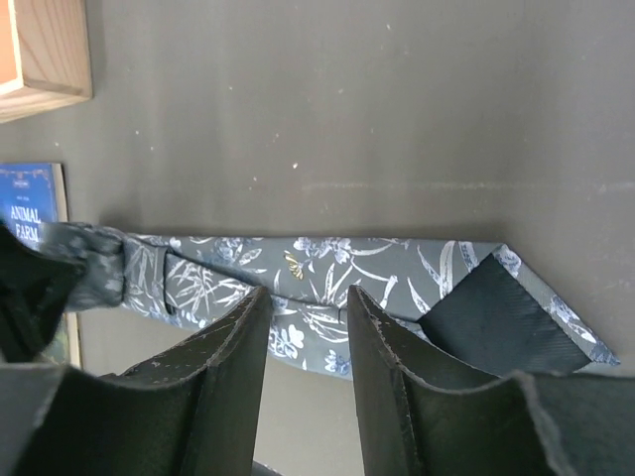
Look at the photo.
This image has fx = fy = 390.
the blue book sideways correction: Left: 27.4 centimetres
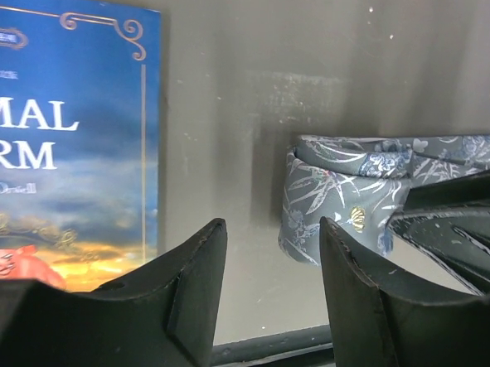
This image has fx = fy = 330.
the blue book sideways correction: Left: 8.6 centimetres
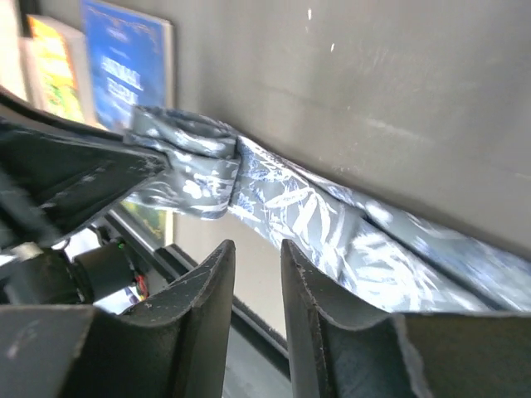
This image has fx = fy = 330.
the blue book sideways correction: Left: 10.8 centimetres
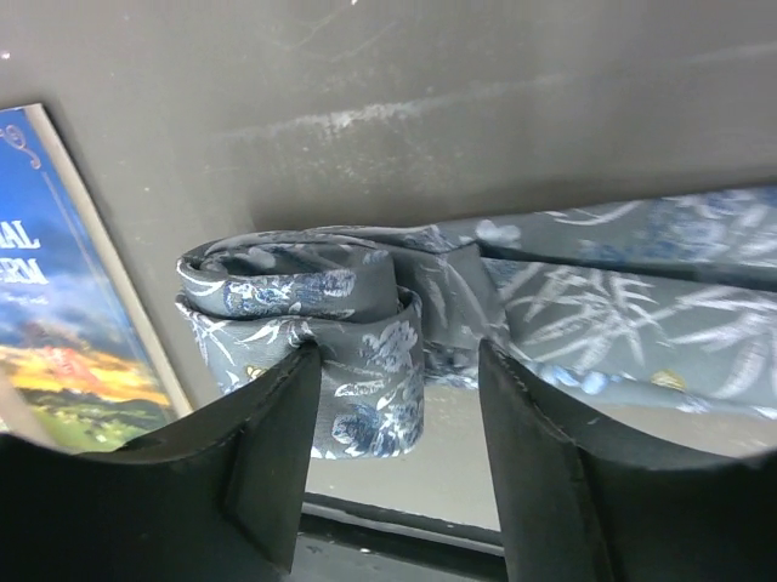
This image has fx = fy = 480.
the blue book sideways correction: Left: 17.1 centimetres
